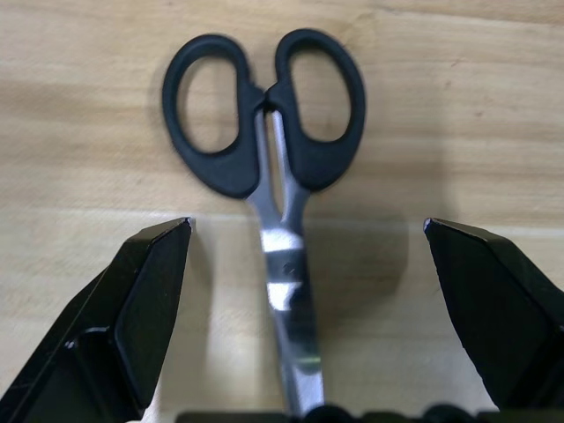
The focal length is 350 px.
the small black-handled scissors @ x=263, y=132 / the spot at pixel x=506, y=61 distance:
0.096 m
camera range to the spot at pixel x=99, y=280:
0.068 m
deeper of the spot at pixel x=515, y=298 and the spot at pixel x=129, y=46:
the spot at pixel x=129, y=46
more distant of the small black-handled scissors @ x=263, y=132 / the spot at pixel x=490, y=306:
the small black-handled scissors @ x=263, y=132
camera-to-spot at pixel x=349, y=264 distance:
0.112 m
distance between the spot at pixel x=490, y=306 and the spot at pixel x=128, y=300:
0.075 m
